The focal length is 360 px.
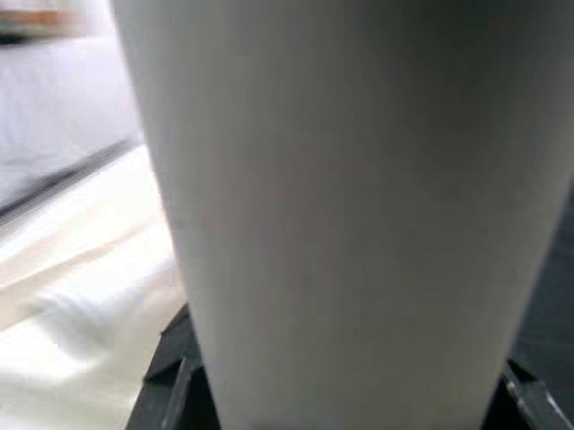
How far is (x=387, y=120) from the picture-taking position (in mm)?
43

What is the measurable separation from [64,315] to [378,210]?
279mm

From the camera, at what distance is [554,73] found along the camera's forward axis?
44 millimetres

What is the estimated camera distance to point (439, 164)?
4.4 cm

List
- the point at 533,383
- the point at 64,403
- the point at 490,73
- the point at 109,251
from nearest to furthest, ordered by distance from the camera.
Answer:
the point at 490,73 < the point at 533,383 < the point at 64,403 < the point at 109,251

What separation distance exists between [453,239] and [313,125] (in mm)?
23

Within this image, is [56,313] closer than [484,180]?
No

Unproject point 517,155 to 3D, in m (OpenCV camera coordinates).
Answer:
(0.029, -0.007, 0.046)

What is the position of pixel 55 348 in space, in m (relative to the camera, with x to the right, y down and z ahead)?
(-0.147, 0.089, 0.232)

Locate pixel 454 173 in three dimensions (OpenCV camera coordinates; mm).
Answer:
(21, -4, 45)

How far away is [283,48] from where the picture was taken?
0.134ft

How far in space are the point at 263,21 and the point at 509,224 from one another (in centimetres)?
4.1

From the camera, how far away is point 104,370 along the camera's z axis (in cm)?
21.9

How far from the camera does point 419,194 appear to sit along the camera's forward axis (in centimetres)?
4.5

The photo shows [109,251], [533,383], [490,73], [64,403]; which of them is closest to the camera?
[490,73]

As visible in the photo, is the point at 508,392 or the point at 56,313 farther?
the point at 56,313

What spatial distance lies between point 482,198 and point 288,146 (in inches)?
1.00

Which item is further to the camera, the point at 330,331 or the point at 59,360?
the point at 59,360

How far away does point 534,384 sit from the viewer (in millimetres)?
62

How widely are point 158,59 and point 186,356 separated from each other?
51 mm

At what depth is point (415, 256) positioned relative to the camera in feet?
0.16

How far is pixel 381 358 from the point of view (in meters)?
0.06

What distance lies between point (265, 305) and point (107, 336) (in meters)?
0.23
